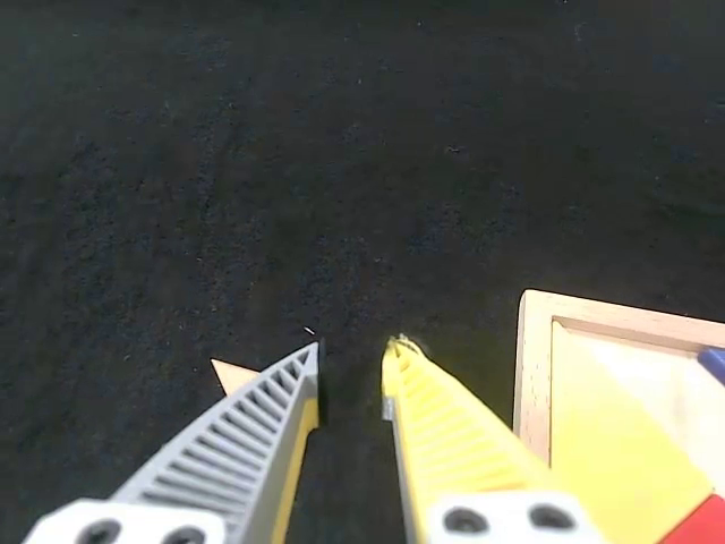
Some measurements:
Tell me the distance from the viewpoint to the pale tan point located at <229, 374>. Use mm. Around 182 millimeters
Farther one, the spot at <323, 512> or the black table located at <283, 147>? The black table located at <283, 147>
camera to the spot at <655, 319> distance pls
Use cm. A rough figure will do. Around 18 centimeters
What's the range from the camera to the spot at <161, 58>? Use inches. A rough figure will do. Around 11 inches
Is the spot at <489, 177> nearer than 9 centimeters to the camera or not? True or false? False
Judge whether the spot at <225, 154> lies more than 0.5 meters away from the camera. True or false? False
